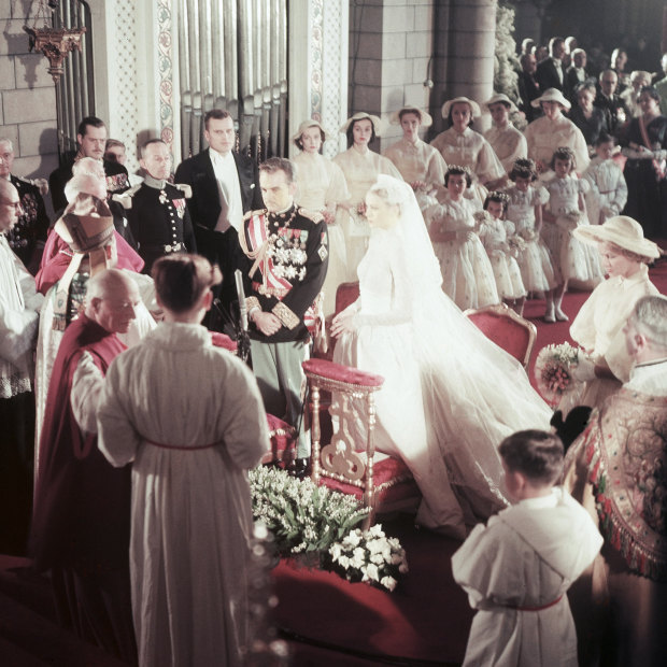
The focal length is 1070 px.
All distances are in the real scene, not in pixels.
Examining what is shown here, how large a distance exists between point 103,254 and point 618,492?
2.43 metres

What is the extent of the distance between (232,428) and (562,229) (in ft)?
21.8

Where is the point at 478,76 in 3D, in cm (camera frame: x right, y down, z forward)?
(164, -291, 1216)

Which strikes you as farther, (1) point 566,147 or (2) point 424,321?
(1) point 566,147

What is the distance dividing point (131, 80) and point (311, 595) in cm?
487

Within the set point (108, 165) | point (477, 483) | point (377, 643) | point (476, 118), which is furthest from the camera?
point (476, 118)

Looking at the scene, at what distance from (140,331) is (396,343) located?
1.44 m

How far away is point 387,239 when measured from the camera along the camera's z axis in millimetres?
5234

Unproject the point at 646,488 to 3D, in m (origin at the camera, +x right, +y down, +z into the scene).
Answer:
(1.02, 0.51, 3.50)

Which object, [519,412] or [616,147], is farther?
[616,147]

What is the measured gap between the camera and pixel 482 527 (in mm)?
3281

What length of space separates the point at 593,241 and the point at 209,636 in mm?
2297

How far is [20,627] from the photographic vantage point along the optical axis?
13.7ft

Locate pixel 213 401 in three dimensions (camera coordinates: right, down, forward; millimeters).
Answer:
(-383, 218, 3424)

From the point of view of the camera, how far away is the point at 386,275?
5285 millimetres

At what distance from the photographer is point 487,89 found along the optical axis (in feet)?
40.5

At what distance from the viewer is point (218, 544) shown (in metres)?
3.62

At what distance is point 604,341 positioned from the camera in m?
4.71

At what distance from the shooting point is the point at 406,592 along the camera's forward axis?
4715 millimetres

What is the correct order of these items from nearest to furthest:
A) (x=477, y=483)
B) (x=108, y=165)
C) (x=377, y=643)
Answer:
(x=377, y=643), (x=477, y=483), (x=108, y=165)

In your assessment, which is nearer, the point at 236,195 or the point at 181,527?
the point at 181,527

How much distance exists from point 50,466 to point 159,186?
9.70 ft

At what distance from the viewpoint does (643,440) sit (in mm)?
3486
